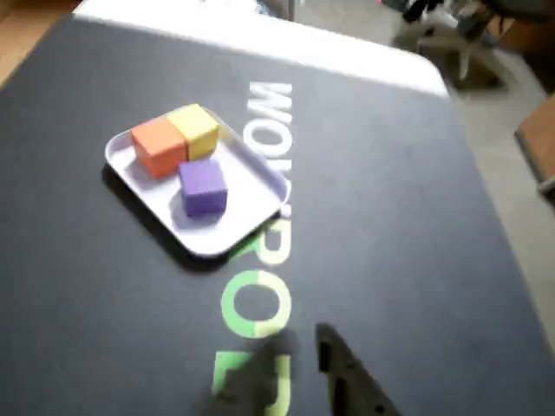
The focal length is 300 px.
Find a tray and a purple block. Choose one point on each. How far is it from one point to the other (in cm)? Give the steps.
Tray: at (257, 188), depth ~ 18.4 cm
Purple block: at (201, 177), depth ~ 15.2 cm
Offset in the image plane ~ 2.6 cm
Depth offset = 18.4 - 15.2 = 3.2 cm
Straight-line distance = sqrt(offset in the image plane**2 + depth offset**2) = sqrt(2.6**2 + 3.2**2) = 4.1 cm
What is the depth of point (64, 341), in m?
0.124
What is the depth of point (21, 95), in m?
0.175
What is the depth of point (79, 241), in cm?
14.5
